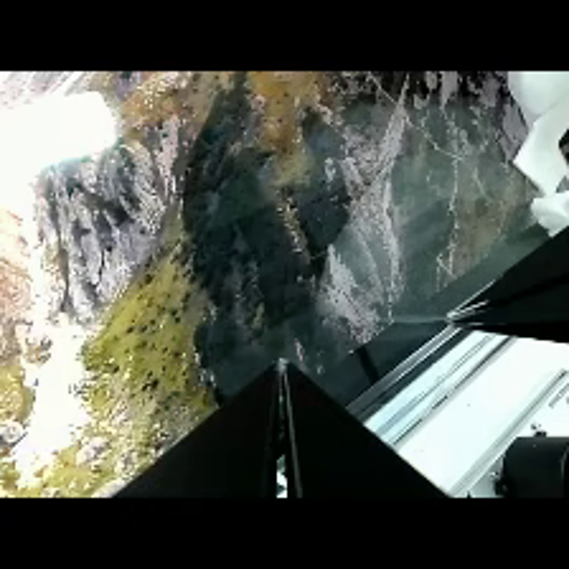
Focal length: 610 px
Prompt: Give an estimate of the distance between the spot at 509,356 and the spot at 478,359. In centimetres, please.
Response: 5.4

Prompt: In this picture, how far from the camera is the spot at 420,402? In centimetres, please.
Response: 65.9

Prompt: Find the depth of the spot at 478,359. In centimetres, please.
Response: 71.6

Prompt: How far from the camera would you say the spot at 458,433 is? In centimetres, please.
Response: 67.7

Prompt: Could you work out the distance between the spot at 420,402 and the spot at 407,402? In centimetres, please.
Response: 1.7

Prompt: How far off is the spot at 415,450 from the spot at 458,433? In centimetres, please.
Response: 6.8

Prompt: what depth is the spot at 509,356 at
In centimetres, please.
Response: 74.3

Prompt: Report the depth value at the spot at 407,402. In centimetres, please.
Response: 65.1

